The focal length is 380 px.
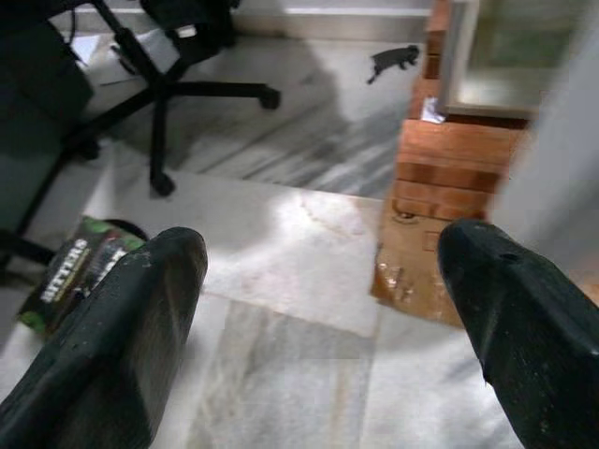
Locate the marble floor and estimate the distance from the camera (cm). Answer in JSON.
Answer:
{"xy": [309, 253], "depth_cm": 81.7}

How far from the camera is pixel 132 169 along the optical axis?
1.014m

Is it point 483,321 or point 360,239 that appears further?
point 360,239

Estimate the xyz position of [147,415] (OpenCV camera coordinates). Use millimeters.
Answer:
(-28, 34, 68)

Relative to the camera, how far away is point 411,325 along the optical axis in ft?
2.336

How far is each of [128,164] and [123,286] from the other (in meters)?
1.069

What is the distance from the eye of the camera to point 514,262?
2.84 inches

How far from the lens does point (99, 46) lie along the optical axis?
1.254 meters

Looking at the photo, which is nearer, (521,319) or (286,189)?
(521,319)

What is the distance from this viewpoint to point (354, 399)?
2.240 feet

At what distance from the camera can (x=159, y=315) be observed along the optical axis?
2.74 inches

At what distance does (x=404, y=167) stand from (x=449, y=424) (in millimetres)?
440

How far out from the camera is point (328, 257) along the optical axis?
2.637ft

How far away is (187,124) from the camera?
3.403 ft

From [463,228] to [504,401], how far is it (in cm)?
3.7

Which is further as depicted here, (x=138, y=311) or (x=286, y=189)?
(x=286, y=189)

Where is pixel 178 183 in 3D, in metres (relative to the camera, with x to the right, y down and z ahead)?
(-0.311, -0.106, 0.960)

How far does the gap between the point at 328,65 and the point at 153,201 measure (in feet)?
1.908
